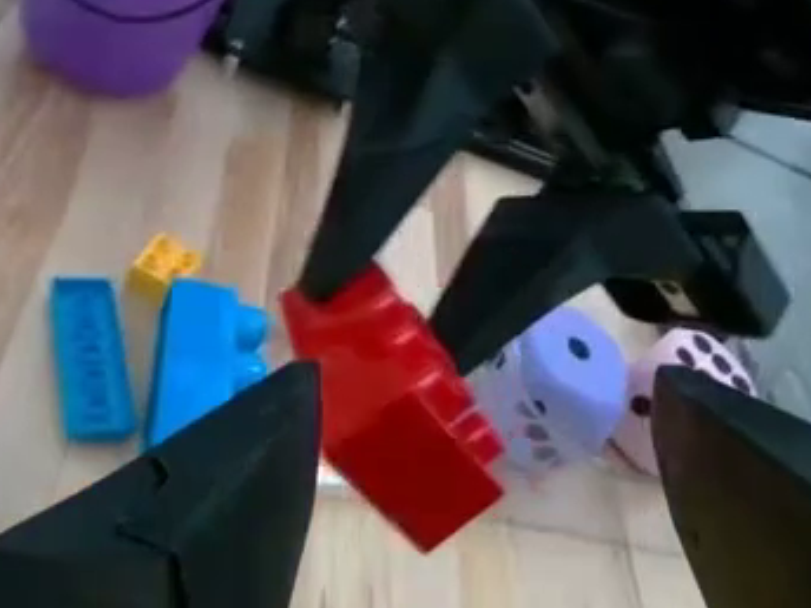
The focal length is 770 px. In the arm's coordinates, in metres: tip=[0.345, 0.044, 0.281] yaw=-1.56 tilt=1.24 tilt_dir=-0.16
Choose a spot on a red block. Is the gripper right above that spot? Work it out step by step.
Red block: at (409, 437)
Going straight down, the gripper lands at: (389, 505)
Error right in the image: about -0.001 m
Error up in the image: about 0.009 m
Image right, in the arm's axes = (cos(yaw), sin(yaw)) = (cos(-1.56), sin(-1.56)) = (0.011, -1.000)
Image up, in the arm's axes = (-sin(yaw), cos(yaw)) = (1.000, 0.011)
Move = error right * image right + error up * image up = -0.001 * (0.011, -1.000) + 0.009 * (1.000, 0.011) = (0.009, 0.001) m
Target = tip + move = (0.345, 0.044) + (0.009, 0.001) = (0.354, 0.045) m
Distance to move = sqrt(0.009^2 + 0.001^2) = 0.009 m
Lined up (within 0.02 m)? 0.009 < 0.02, so yes
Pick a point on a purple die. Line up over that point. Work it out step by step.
Purple die: at (550, 385)
Going straight down, the gripper lands at: (389, 505)
Error right in the image: about 0.179 m
Error up in the image: about 0.220 m
Image right, in the arm's axes = (cos(yaw), sin(yaw)) = (cos(-1.56), sin(-1.56)) = (0.011, -1.000)
Image up, in the arm's axes = (-sin(yaw), cos(yaw)) = (1.000, 0.011)
Move = error right * image right + error up * image up = 0.179 * (0.011, -1.000) + 0.220 * (1.000, 0.011) = (0.222, -0.177) m
Target = tip + move = (0.345, 0.044) + (0.222, -0.177) = (0.567, -0.133) m
Distance to move = sqrt(0.222^2 + (-0.177)^2) = 0.284 m
Already lined up (within 0.02 m)? 0.284 >= 0.02, so no
